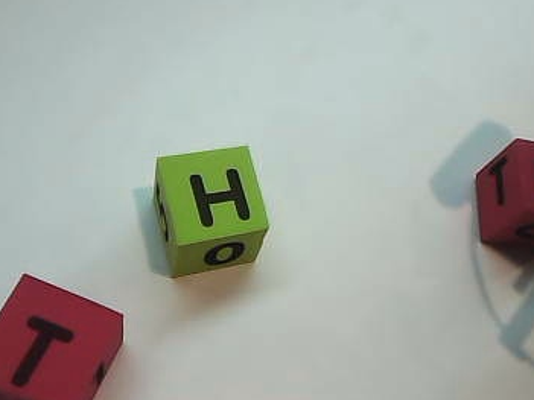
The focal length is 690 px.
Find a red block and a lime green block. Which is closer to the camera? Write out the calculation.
Red block: at (40, 364), depth: about 30.8 cm
Lime green block: at (212, 215), depth: about 35.8 cm
Comparison: 30.8 < 35.8
Closer to the camera: red block
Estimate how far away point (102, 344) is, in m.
0.319
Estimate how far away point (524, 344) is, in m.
0.431
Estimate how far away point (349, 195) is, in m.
0.444
